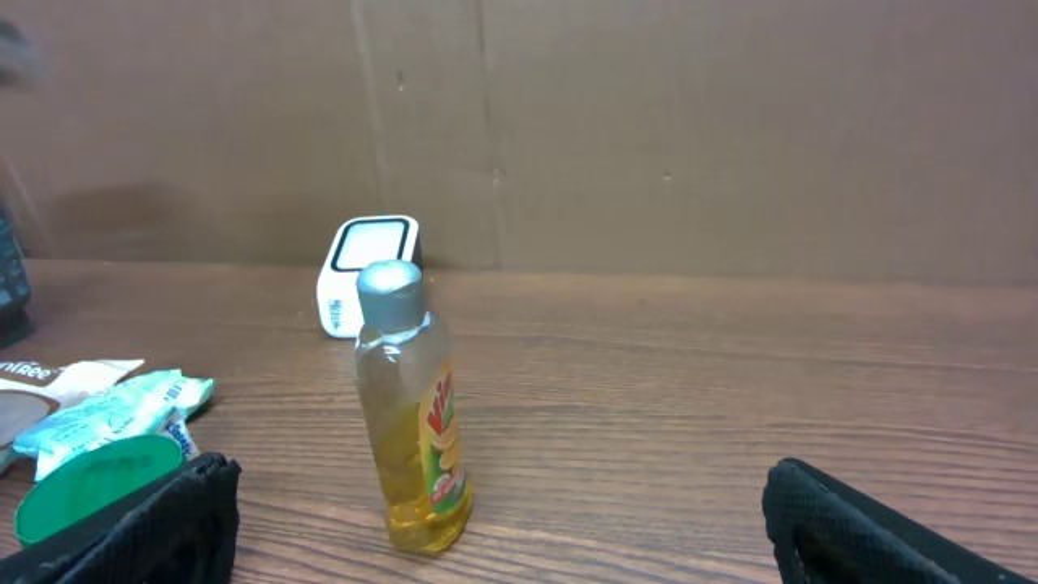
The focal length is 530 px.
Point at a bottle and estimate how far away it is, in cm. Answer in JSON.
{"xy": [412, 424], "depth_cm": 25.8}
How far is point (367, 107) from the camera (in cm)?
61.0
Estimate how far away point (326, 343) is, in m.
0.518
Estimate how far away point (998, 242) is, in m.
0.518
